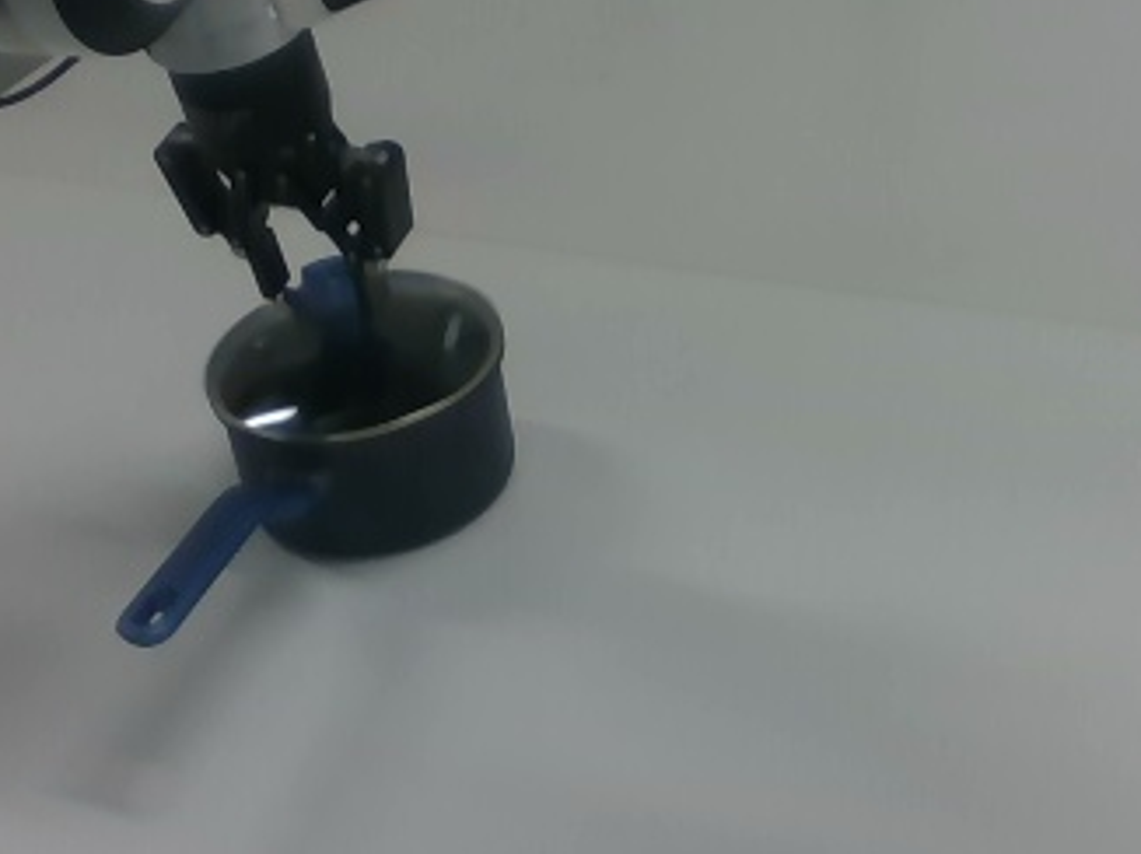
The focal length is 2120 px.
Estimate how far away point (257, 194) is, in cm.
112.0
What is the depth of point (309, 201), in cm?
109.8
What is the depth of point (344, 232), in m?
1.112
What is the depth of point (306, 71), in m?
1.057
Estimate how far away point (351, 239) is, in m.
1.113
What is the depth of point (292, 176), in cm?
109.0
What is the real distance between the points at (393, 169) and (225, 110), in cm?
9.3
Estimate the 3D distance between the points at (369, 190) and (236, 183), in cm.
7.7
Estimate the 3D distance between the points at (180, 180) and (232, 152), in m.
0.082
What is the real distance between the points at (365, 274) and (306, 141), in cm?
8.9
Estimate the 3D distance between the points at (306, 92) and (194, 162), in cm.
10.2
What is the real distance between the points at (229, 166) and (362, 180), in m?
0.082
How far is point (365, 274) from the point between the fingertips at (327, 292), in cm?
4.5
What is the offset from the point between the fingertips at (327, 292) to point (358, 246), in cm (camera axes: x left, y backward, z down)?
-2.3, 5.6, -2.2
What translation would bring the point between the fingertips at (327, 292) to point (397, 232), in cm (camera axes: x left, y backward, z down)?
-4.3, 6.0, -2.9
